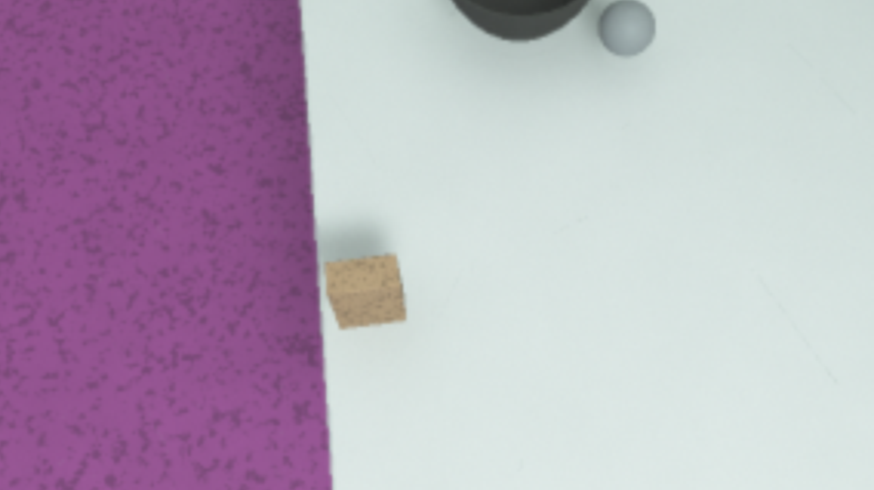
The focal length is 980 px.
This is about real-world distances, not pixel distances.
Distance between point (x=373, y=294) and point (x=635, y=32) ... 27.5 centimeters
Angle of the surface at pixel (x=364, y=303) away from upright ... 2 degrees
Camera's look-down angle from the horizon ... 65 degrees
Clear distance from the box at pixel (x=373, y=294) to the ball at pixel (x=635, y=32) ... 23.6 centimeters
